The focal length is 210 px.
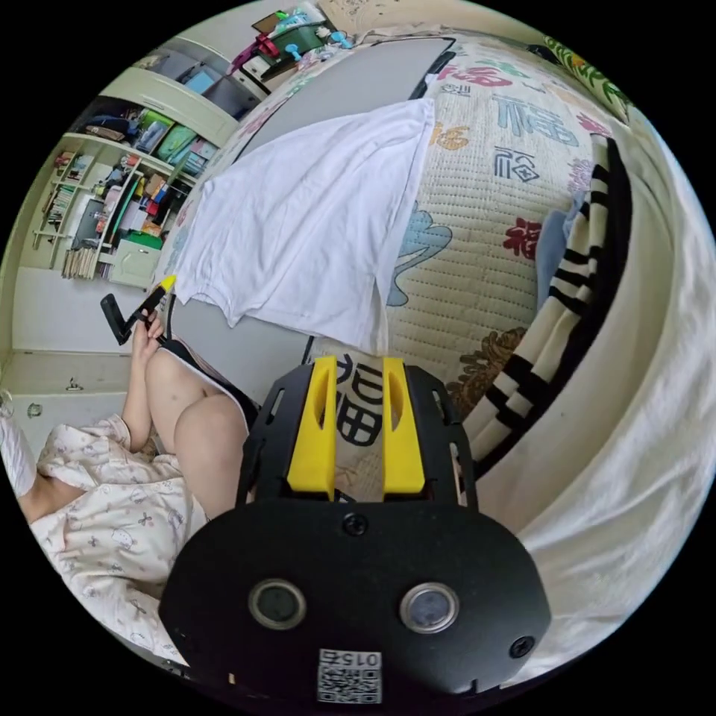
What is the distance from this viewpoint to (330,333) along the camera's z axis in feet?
0.744

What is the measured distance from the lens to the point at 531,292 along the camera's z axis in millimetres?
151

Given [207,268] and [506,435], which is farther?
[207,268]

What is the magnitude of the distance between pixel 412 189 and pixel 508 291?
6.19 inches

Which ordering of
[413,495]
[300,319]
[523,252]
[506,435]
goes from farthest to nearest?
[300,319]
[523,252]
[506,435]
[413,495]

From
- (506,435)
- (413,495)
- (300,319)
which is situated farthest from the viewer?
(300,319)

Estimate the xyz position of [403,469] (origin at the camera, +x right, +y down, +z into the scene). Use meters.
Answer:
(0.015, 0.034, 0.064)

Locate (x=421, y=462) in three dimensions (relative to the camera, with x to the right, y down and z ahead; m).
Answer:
(0.022, 0.033, 0.066)

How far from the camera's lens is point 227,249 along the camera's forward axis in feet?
0.967

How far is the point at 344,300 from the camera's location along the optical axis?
0.222 metres

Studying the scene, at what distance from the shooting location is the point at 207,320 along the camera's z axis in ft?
1.048

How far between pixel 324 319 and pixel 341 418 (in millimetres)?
108

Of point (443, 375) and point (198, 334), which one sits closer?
point (443, 375)

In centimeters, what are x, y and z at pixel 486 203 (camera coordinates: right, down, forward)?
(13.5, -16.9, 16.1)

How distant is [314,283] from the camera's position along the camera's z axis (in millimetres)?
229

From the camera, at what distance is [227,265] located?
0.290 meters

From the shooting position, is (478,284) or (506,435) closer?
(506,435)

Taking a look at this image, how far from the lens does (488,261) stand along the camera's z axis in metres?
0.166

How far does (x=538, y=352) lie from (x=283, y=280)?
0.859 ft

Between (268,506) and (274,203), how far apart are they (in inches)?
13.78

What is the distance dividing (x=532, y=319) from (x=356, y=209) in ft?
0.726

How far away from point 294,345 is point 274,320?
44 mm

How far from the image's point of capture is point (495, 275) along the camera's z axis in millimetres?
164
